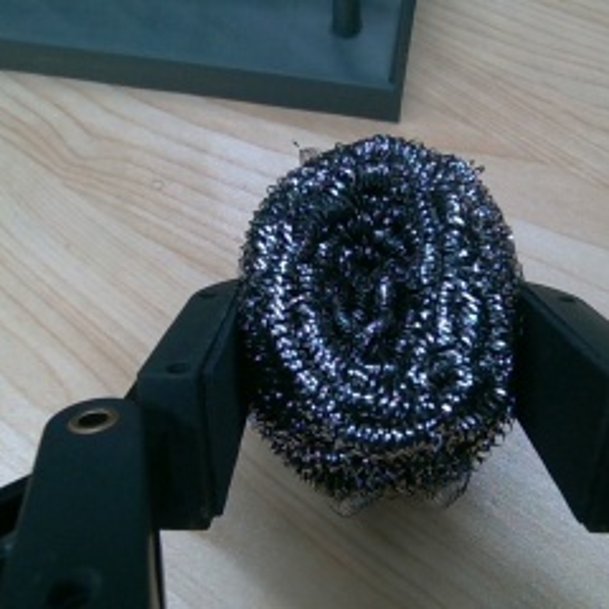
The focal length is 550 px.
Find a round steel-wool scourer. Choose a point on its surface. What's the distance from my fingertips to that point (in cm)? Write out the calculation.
Where the fingertips would meet: pixel (380, 336), depth ≈ 11.2 cm
Round steel-wool scourer: pixel (379, 270), depth ≈ 8.6 cm
Forward = object depth - fingertip depth = 8.6 - 11.2 = -2.6 cm
Right of the fingertips ≈ -0.2 cm
Down from the fingertips ≈ -1.2 cm
Straight-line distance = √(forward² + right² + down²) = √((-2.6)² + (-0.2)² + (-1.2)²) = 2.9 cm
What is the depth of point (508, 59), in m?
0.183
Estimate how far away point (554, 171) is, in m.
0.162
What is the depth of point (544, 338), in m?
0.086
